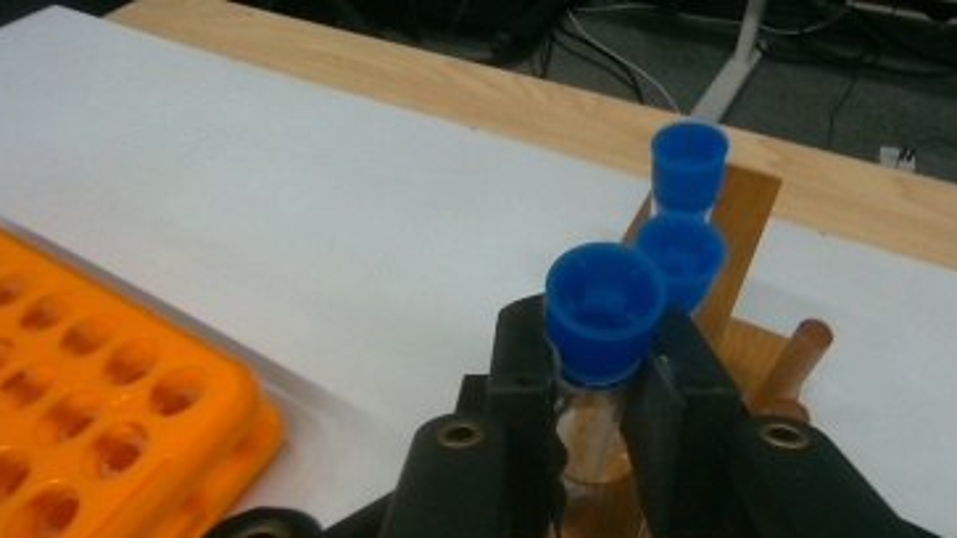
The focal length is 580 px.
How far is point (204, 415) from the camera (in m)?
0.17
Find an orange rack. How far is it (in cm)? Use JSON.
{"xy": [127, 420], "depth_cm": 17.1}
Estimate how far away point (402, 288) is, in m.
0.27
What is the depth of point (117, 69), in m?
0.40
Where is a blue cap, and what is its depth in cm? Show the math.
Pixel: (605, 286)
Edges: (606, 243), (606, 383)
Apparent span = 383 - 243 = 140 px
Real span ≈ 2.1 cm
Depth = focal length · real span / apparent span = 580 · 2.1 / 140 = 8.7 cm
